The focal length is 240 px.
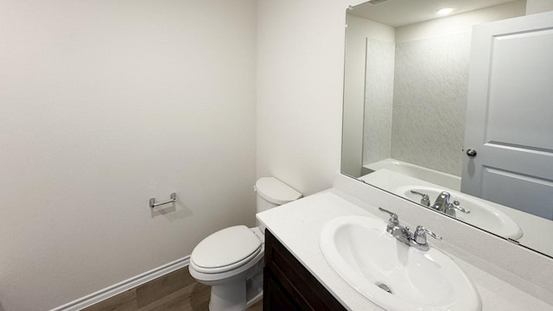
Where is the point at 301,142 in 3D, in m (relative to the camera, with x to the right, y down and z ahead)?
(0.17, -0.09, 1.69)

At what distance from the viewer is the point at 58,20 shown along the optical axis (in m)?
1.31

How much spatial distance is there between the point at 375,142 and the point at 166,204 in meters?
1.51

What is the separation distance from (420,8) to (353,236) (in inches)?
40.0

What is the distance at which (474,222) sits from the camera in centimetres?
88

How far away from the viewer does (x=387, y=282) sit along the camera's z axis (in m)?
0.92

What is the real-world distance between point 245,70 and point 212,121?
20.4 inches

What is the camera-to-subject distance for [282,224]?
1.08 m

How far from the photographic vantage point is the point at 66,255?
4.93ft

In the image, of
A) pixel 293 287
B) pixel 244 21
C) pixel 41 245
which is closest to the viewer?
pixel 293 287

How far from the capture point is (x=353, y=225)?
106 cm

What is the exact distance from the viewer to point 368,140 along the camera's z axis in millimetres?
1316

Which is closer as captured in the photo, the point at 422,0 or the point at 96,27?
the point at 422,0

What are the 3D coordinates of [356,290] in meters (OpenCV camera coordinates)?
(0.24, 0.41, 0.72)

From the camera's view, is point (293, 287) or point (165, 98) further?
point (165, 98)

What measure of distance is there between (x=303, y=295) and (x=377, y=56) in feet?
3.75

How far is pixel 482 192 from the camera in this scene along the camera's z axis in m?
0.89

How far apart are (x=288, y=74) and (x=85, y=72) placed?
1.25m

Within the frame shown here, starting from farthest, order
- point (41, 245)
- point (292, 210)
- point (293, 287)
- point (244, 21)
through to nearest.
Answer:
point (244, 21)
point (41, 245)
point (292, 210)
point (293, 287)

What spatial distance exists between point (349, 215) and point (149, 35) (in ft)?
5.37

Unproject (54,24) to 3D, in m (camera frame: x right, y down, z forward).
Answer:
(-1.20, -0.70, 1.30)

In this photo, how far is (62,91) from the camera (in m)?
1.37

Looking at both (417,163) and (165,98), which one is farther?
(165,98)
